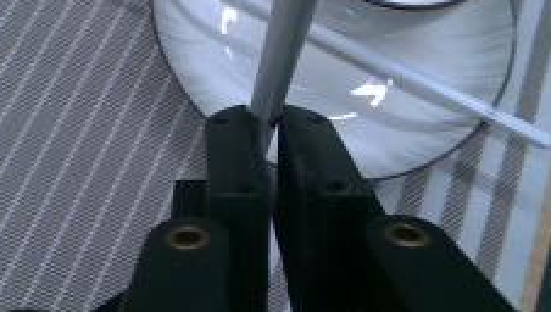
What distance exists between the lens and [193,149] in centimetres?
25.8

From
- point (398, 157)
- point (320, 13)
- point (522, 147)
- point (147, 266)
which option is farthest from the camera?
point (522, 147)

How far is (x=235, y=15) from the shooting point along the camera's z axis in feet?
0.88

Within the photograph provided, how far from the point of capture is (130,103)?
0.840ft

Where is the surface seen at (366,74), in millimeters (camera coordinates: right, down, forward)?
(46, -43, 278)

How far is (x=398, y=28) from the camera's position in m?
0.23

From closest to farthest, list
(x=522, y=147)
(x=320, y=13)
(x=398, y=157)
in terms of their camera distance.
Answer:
(x=320, y=13), (x=398, y=157), (x=522, y=147)

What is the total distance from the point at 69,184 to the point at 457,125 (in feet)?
0.61

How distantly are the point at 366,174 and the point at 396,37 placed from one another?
0.08 m

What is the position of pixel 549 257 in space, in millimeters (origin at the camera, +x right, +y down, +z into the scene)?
(471, 173, 989)

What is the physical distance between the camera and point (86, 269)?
23.7 centimetres

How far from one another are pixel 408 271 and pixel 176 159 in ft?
0.65

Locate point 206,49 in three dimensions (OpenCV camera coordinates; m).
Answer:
(-0.035, -0.053, 0.260)

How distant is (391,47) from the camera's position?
0.28 m

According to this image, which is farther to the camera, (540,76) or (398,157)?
(540,76)

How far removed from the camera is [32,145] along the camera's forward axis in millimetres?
242

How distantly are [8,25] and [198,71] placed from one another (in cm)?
10.1

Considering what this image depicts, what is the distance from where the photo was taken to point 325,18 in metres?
0.23

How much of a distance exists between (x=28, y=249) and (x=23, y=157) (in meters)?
0.04

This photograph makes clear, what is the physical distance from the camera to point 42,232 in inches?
9.27

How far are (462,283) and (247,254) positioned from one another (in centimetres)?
2.9

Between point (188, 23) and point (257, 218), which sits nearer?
point (257, 218)

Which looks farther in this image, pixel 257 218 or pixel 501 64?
pixel 501 64
